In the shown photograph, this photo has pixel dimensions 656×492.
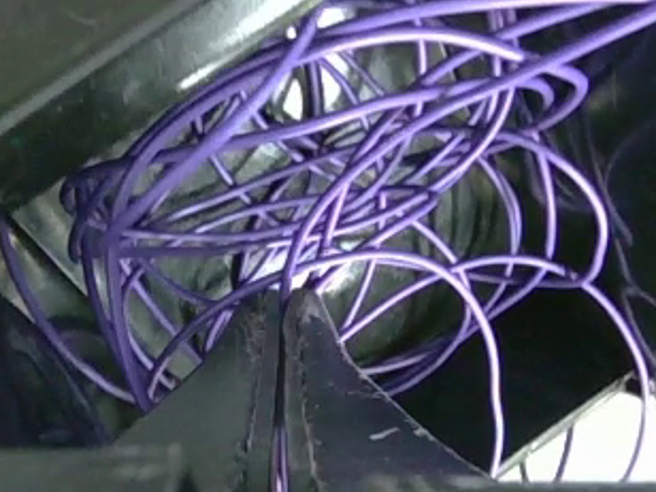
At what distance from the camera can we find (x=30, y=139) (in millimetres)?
84

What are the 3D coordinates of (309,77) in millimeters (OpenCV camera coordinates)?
(-4, -34, 167)

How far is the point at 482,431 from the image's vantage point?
21.2cm

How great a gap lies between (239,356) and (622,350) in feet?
0.425

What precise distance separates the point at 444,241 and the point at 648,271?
0.049 meters

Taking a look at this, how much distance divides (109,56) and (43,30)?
0.036m

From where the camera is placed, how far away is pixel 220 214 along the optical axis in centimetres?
16.7

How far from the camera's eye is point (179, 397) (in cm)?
9.5

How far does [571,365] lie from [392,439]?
143 mm

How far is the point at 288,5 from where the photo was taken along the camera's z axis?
8.8cm

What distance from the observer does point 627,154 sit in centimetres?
14.0

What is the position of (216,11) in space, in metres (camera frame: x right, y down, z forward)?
(-0.012, -0.025, 0.085)

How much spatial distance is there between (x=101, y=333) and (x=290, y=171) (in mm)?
53

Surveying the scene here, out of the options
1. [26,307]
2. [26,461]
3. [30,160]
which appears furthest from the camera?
[26,307]

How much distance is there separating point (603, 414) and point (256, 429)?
9.52 inches

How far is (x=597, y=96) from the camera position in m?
0.136

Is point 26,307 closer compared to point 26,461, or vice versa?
point 26,461

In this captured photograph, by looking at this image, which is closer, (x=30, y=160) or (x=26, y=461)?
(x=26, y=461)

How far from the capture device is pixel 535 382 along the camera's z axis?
216 mm

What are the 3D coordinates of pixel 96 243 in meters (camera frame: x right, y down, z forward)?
(-0.044, 0.000, 0.155)

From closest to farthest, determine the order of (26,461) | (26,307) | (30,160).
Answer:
(26,461) < (30,160) < (26,307)

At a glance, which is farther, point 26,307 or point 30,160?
point 26,307

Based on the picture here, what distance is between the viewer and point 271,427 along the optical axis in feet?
0.294
